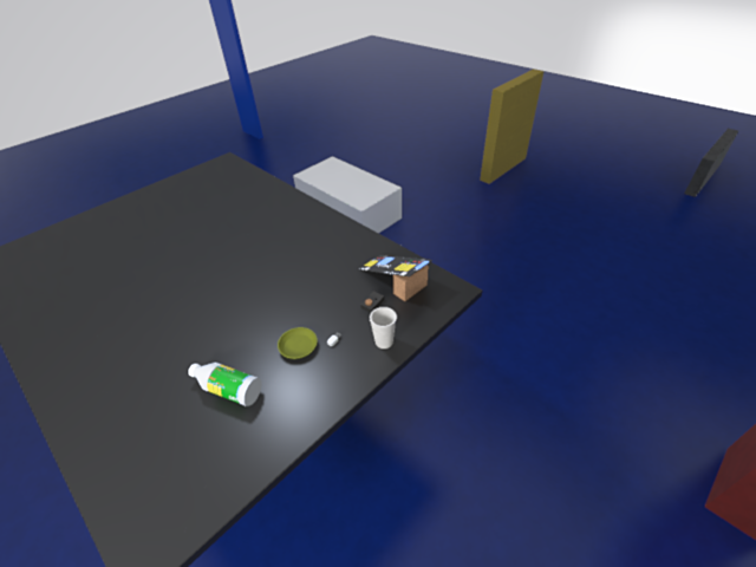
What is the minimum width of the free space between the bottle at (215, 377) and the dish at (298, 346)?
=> 9 centimetres
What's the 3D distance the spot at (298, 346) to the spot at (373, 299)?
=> 25 centimetres
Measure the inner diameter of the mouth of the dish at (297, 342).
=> 10 centimetres
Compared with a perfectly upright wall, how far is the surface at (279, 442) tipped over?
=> 90 degrees
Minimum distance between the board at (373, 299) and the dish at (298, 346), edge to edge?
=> 16 centimetres
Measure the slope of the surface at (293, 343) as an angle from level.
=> 2 degrees
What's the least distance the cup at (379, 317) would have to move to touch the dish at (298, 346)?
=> 15 centimetres
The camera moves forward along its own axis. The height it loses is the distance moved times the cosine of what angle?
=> 47 degrees
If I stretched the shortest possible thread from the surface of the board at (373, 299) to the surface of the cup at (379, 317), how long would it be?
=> 8 centimetres
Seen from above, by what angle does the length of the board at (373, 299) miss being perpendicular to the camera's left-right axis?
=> 37 degrees
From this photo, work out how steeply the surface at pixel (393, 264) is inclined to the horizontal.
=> 26 degrees
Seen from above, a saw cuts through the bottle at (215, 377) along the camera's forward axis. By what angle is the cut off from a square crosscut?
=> 22 degrees
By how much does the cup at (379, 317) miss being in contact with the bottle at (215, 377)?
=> 30 centimetres
